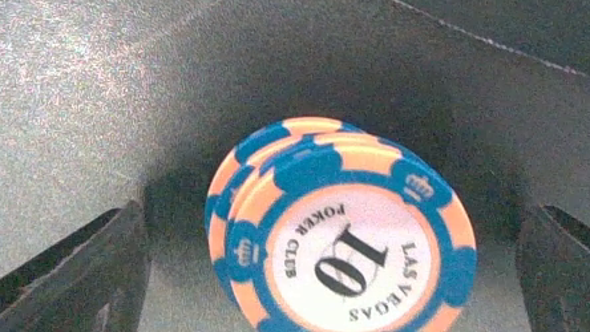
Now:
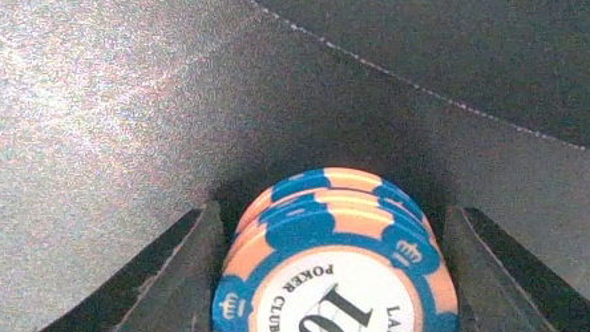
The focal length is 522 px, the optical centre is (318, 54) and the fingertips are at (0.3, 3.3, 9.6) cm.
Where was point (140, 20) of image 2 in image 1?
out of view
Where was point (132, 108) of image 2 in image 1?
[156, 51]
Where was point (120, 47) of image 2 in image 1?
out of view
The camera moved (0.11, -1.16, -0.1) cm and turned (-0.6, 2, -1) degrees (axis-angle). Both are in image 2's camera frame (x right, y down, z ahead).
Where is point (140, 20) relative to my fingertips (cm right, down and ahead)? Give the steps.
In image 1: out of view, so can't triangulate
Depth by eye ~ 9.0 cm
Right of the camera = (x - centre x) * depth / focal length = (140 - 318) * 9.0 / 522 = -3.1 cm
Down from the camera = (y - centre y) * depth / focal length = (20 - 54) * 9.0 / 522 = -0.6 cm
From the fingertips = (right, down, depth) - fingertips = (-3.1, -0.6, 9.0) - (0.3, 3.3, 9.6) = (-3.4, -3.9, -0.6) cm
Between the fingers? no
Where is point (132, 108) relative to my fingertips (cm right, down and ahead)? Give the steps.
In image 1: (156, 51)
Lens distortion: small
Without the rotation = (156, 51) rotated by (0.6, -2, 1) degrees = (136, 42)
Shift in y = 42 - 108 = -66 px
Pixels from centre = 42 - 54 = -12 px
Depth = (focal length * move down - pixels from centre * move ahead) / shift = (522 * (-1.16) - (-12) * (-0.1)) / (-66) = (-605.52 - 1.2) / (-66) = -606.72 / (-66) = 9.2 cm
Right of the camera = (x - centre x) * depth / focal length = (132 - 318) * 9.2 / 522 = -3.3 cm
Down from the camera = (y - centre y) * depth / focal length = (108 - 54) * 9.2 / 522 = 1.0 cm
From the fingertips = (right, down, depth) - fingertips = (-3.3, 1.0, 9.2) - (0.3, 3.3, 9.6) = (-3.6, -2.3, -0.4) cm
Between the fingers? no
